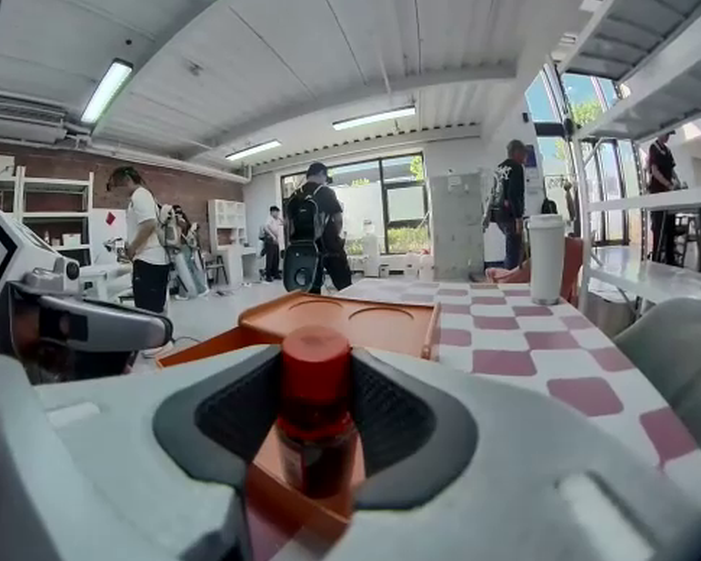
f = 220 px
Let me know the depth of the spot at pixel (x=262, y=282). 4.445 m.
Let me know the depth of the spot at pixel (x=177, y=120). 2.119 m.
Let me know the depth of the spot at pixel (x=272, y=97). 2.208 m.
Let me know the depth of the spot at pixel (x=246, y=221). 4.774 m.
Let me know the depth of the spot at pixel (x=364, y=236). 4.141 m.
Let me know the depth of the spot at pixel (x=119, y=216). 2.029 m.
